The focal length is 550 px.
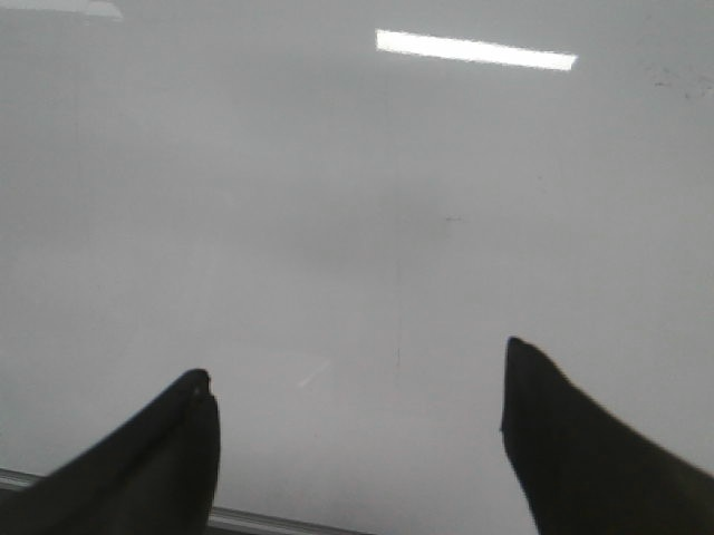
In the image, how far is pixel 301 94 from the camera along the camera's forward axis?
0.312m

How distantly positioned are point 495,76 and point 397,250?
0.113 meters

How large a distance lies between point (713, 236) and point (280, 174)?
250mm

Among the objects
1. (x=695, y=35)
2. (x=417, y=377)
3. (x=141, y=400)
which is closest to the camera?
(x=695, y=35)

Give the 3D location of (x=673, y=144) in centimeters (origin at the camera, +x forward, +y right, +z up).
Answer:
(29.8, 17.2, 5.9)

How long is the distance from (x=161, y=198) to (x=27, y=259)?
108 millimetres

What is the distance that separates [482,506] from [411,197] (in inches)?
9.00

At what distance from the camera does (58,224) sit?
1.179ft

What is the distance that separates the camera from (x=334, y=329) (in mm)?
360

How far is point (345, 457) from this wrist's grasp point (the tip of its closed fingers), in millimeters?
298

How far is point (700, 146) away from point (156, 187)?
0.312 meters

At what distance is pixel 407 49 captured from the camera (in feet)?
0.977

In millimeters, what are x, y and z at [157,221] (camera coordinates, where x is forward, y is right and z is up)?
(350, -124, 21)

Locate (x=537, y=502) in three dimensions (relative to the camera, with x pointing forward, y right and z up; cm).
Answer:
(10.1, 3.3, -4.5)

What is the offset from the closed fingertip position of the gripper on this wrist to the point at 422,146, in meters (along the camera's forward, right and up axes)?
(0.197, 0.036, 0.094)

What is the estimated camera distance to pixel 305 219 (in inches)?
13.25

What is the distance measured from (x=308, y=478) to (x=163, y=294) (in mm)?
169

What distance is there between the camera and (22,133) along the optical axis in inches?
13.53

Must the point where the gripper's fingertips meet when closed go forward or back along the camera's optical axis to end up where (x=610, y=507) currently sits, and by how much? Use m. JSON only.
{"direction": "back", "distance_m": 0.043}

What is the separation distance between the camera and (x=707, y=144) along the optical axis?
0.297 meters

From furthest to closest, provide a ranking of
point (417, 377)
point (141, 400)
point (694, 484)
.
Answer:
point (141, 400) > point (417, 377) > point (694, 484)

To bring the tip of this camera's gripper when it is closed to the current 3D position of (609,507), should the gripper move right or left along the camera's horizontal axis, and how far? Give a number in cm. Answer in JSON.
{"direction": "right", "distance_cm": 3.1}

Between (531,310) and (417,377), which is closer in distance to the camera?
(531,310)

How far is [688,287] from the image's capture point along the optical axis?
32.3 cm

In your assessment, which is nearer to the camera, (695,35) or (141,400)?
(695,35)

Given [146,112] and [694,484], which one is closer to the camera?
[694,484]

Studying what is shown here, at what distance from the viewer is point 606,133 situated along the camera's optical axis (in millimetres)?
300
